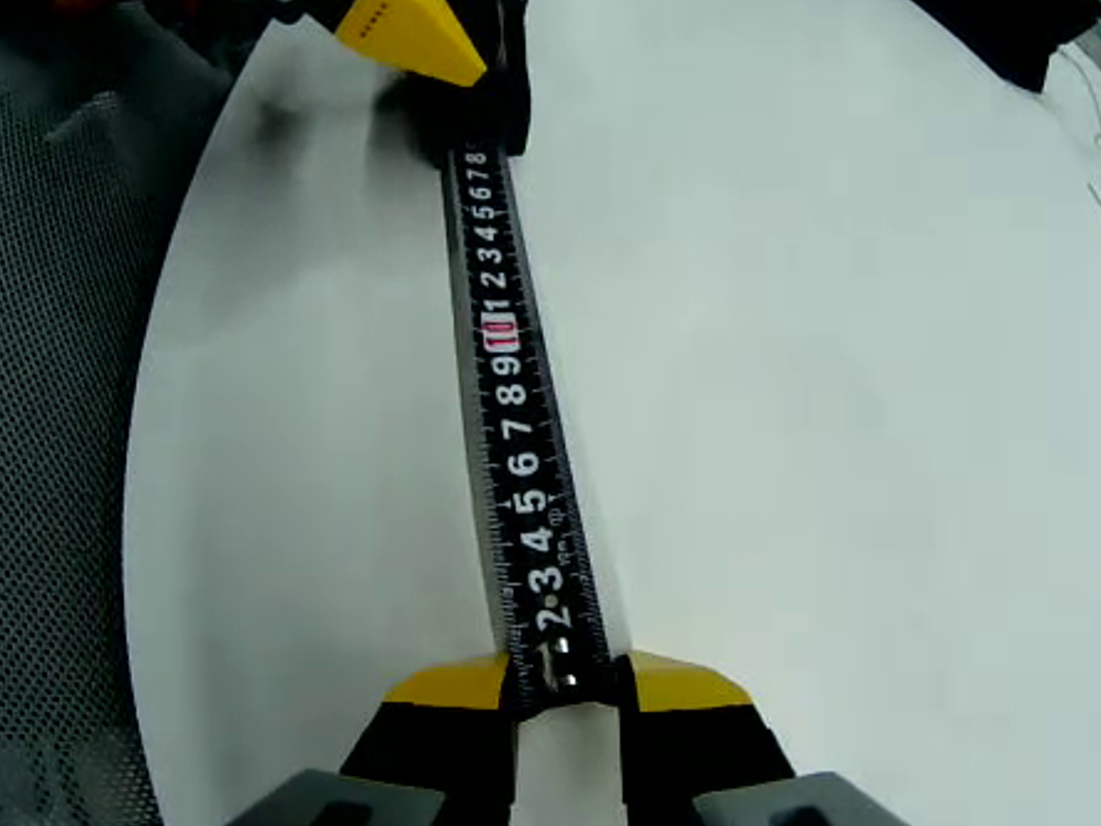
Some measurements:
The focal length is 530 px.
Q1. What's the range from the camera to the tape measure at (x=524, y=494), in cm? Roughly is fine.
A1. 13

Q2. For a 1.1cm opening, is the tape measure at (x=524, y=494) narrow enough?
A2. No

